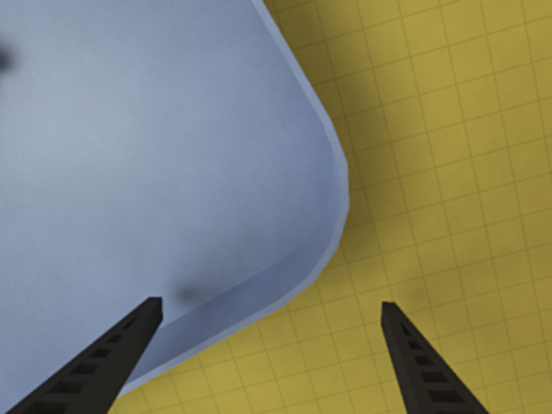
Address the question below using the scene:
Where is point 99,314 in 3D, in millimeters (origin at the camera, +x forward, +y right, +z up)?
(186, -61, -37)

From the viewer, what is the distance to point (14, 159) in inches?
6.84

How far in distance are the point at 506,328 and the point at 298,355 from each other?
0.245ft

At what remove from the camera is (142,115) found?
0.553 ft

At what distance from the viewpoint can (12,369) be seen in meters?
0.19

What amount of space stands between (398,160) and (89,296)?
11.4 centimetres

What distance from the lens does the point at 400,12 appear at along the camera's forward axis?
0.16 meters

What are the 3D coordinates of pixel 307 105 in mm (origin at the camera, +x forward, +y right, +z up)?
(166, 10, 32)

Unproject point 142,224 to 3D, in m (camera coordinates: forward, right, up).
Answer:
(0.178, -0.044, -0.006)

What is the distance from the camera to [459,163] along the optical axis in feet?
0.56

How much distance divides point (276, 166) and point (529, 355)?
114 millimetres

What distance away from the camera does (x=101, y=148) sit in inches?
6.76

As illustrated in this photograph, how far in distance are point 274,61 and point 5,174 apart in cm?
9.4

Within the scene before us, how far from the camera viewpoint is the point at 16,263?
0.18 meters

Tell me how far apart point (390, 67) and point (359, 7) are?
0.02 metres

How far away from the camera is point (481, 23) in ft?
0.53

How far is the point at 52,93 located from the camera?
168 mm
